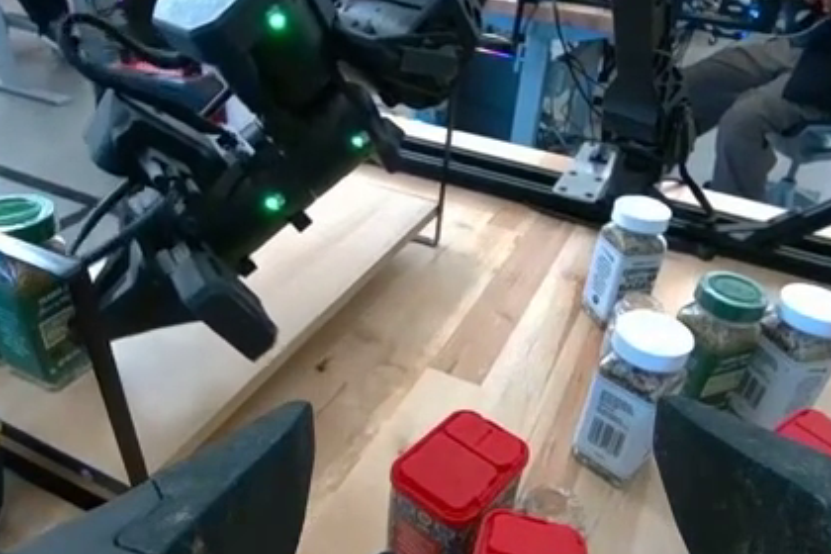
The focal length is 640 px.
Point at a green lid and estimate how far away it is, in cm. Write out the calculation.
Location: (733, 297)
Edge pixels: (695, 296), (766, 296)
Size in the image = 766 − 695 = 71 px
True size ≈ 4.6 cm
Depth = focal length × true size ÷ size in the image = 640 × 4.6 ÷ 71 = 41.5 cm
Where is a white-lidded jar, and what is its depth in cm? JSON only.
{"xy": [798, 353], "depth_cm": 42.3}
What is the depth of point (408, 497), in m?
0.304
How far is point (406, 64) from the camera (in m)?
0.342
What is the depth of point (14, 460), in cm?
37.6
